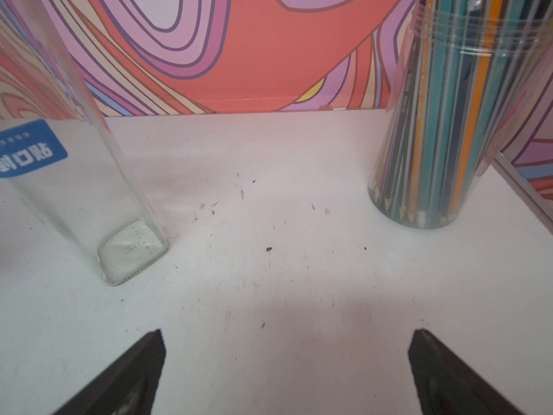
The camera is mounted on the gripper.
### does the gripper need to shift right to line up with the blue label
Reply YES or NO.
NO

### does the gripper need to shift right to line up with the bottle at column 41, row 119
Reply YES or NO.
NO

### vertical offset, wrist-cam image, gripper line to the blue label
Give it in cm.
up by 5.1

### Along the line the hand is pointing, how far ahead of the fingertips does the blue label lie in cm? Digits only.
5.6

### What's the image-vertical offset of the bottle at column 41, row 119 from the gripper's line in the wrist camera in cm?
up by 6.3

